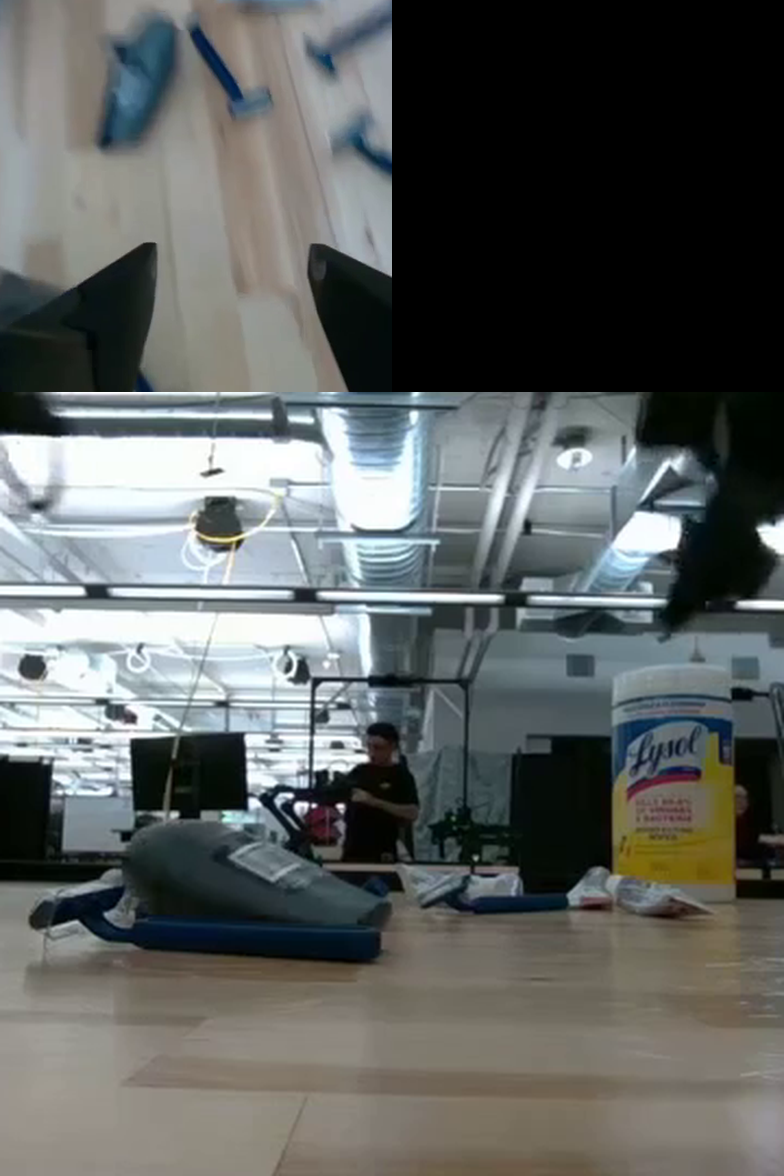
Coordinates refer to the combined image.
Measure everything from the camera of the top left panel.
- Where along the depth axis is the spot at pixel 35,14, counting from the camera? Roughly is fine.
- The spot at pixel 35,14 sits about 39 cm away.
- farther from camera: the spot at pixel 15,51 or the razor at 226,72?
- The spot at pixel 15,51 sits farther back.
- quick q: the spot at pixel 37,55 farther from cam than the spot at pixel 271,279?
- Yes
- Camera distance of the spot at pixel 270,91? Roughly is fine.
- It's 31 cm away.
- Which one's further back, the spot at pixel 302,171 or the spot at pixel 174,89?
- The farther one is the spot at pixel 174,89.
